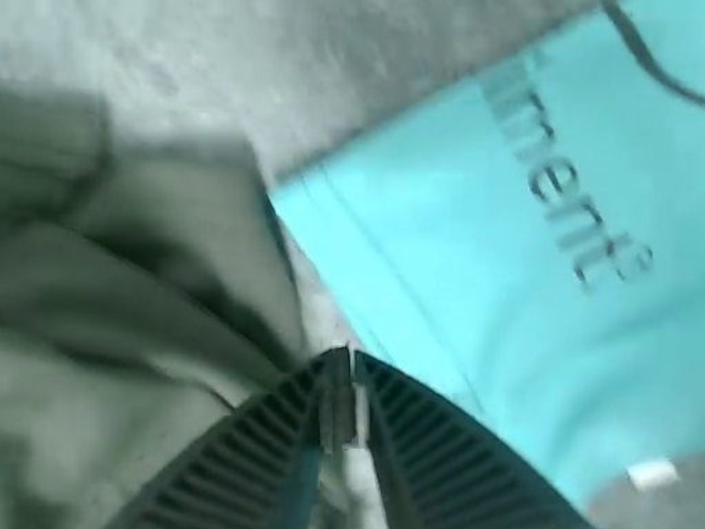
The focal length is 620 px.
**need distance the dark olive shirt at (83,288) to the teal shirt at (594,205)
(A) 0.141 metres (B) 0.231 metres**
(A)

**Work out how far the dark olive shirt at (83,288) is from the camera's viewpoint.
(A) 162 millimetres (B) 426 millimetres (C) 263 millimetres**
(A)

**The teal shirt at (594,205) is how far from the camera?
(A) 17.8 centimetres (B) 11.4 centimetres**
(A)

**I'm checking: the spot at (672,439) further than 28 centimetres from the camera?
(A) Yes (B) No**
(B)

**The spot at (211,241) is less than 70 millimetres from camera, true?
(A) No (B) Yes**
(A)

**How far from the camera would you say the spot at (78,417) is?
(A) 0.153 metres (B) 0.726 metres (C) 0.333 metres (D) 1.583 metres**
(A)

